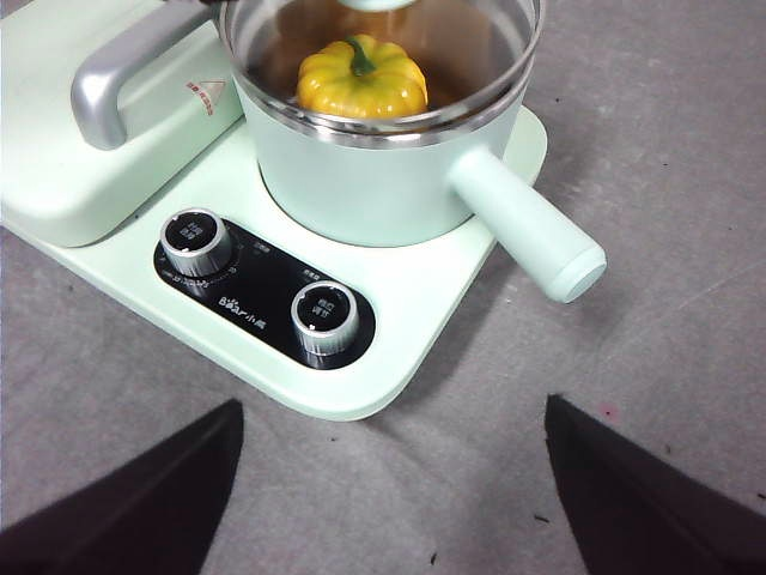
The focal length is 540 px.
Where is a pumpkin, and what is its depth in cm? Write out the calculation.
Position in the image: (362, 78)
Edges: (298, 76), (423, 76)
Span in the image = 423 − 298 = 125 px
Physical span ≈ 7.4 cm
Depth = focal length × physical span ÷ span in the image = 540 × 7.4 ÷ 125 = 32.0 cm
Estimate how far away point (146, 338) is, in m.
0.339
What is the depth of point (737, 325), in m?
0.358
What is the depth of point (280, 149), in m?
0.269
